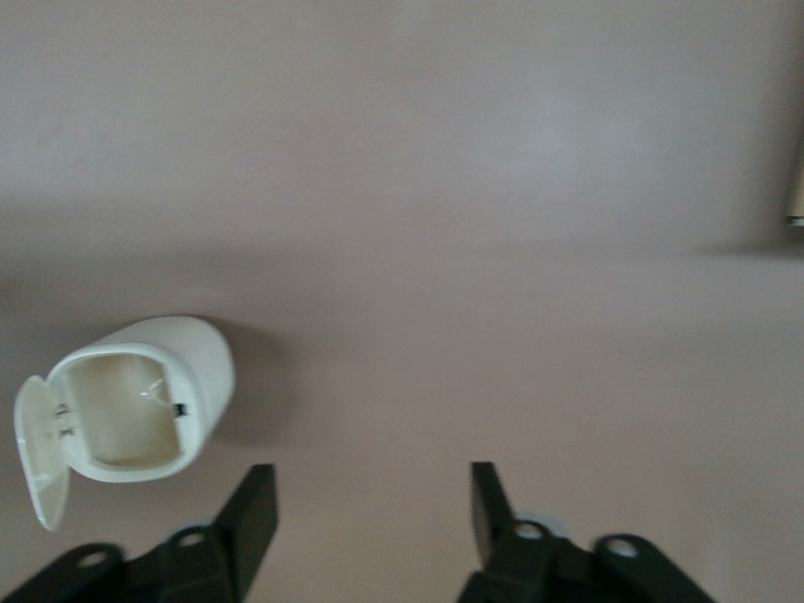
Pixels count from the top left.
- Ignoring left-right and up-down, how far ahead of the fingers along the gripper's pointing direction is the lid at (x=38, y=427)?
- Around 23.3cm.
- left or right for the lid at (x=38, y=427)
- Left.
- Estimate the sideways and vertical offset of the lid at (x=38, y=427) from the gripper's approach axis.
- Left 29.8cm / down 8.2cm.
